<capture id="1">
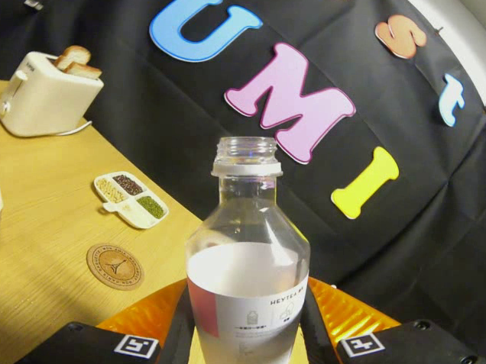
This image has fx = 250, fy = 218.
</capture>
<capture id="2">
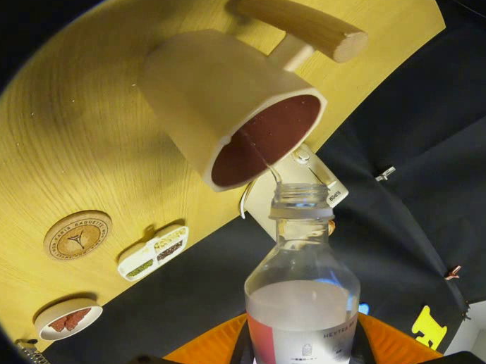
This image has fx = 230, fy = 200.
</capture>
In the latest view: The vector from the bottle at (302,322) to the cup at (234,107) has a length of 106 mm.
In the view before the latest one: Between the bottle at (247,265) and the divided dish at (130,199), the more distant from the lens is the divided dish.
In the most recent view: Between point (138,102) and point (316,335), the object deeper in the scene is point (138,102).
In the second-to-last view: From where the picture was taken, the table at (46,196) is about 315 mm away.
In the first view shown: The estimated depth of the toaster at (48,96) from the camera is 340 mm.
